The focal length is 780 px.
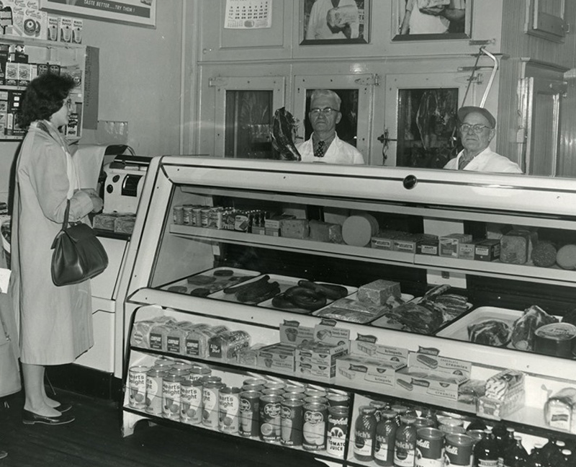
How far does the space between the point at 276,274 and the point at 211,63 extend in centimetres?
350

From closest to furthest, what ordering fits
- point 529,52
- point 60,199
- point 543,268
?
point 543,268
point 60,199
point 529,52

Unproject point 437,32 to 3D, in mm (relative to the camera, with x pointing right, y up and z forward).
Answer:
(1156, 1557, 5995)

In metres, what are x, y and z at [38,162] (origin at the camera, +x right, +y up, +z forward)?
(-1.24, 0.35, 3.88)

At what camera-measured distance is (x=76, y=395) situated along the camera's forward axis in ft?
14.6

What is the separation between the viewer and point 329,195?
137 inches

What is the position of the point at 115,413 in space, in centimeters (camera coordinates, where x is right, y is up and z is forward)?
(-92, -96, 421)

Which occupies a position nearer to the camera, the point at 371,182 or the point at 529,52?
the point at 371,182

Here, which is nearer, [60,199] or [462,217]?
[462,217]

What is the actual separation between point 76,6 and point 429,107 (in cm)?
279

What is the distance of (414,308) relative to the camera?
3391 millimetres

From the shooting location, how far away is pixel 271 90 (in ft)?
22.3

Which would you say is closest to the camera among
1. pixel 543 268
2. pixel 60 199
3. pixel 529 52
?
pixel 543 268

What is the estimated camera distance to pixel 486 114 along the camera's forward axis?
162 inches

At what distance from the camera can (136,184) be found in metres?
4.67

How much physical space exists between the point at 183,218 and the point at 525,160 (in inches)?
135

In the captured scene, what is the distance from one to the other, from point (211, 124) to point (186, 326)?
3.67 meters

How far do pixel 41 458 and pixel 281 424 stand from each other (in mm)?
1172

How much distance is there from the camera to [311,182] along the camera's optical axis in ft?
11.5

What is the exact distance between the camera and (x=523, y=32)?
611 cm

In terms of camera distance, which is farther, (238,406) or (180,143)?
(180,143)

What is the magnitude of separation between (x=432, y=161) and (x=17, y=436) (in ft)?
12.0

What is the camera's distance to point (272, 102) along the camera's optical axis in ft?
22.3
